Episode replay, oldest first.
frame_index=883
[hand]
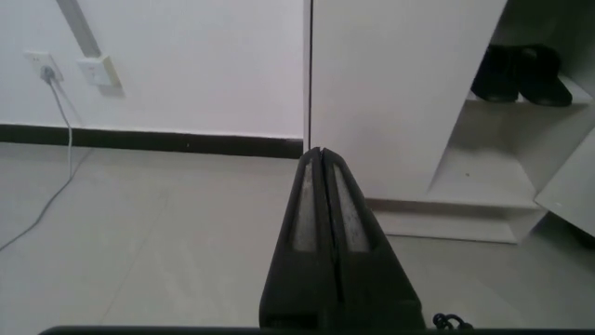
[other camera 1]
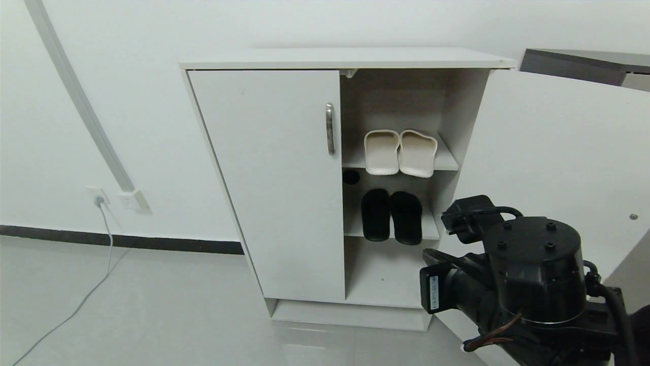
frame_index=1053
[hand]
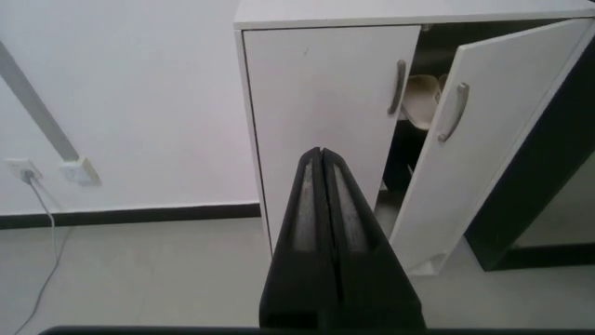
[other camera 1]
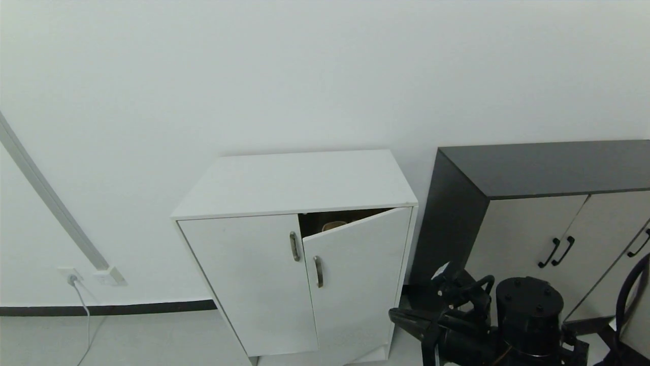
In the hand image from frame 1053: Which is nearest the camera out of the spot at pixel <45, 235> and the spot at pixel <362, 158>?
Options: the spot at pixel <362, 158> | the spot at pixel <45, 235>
the spot at pixel <362, 158>
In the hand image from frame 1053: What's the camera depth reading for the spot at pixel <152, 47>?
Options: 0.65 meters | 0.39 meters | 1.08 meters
0.65 meters
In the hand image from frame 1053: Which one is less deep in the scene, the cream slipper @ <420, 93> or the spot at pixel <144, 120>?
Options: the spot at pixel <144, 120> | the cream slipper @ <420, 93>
the cream slipper @ <420, 93>
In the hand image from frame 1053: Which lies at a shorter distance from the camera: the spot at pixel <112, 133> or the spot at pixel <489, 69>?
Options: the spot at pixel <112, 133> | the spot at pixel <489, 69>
the spot at pixel <489, 69>
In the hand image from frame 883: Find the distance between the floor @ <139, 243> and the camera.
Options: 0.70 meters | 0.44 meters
0.70 meters
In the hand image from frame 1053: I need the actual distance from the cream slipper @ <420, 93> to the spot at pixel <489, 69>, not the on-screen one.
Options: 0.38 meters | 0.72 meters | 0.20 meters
0.20 meters
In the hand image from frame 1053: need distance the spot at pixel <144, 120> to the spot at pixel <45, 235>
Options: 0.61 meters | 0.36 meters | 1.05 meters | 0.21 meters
0.61 meters
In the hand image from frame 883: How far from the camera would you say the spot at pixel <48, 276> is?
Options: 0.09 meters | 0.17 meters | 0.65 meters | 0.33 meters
0.65 meters
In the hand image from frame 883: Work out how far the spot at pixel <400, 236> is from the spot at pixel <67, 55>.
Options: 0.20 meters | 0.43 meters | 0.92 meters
0.92 meters
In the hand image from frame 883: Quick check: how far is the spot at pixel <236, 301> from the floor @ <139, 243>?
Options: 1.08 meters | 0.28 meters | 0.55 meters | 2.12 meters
0.28 meters
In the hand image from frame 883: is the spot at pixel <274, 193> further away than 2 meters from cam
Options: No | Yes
No
